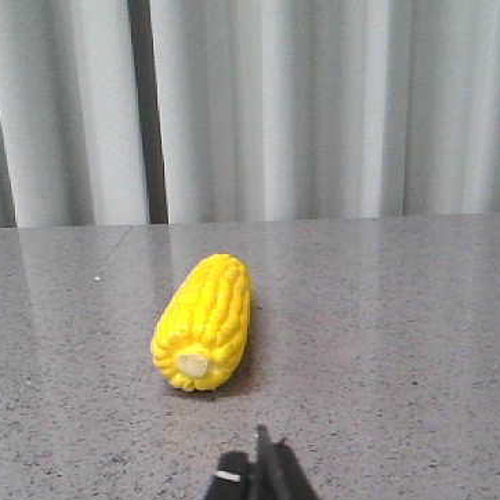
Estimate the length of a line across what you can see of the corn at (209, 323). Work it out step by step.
Physical span ≈ 5.3 cm
Opposite edges: (169, 303), (248, 343)
Span in the image = √((248 − 169)² + (343 − 303)²) = 89 px
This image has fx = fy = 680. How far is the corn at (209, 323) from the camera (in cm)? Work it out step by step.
Distance from the camera = focal length × physical span / span in the image = 680 × 5.3 / 89 = 40.5 cm
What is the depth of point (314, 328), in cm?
47.0
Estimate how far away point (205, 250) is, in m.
0.67
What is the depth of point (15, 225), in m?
0.82
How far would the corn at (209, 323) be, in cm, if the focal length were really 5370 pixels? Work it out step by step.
Distance from the camera = focal length × physical span / span in the image = 5370 × 5.3 / 89 = 319.8 cm
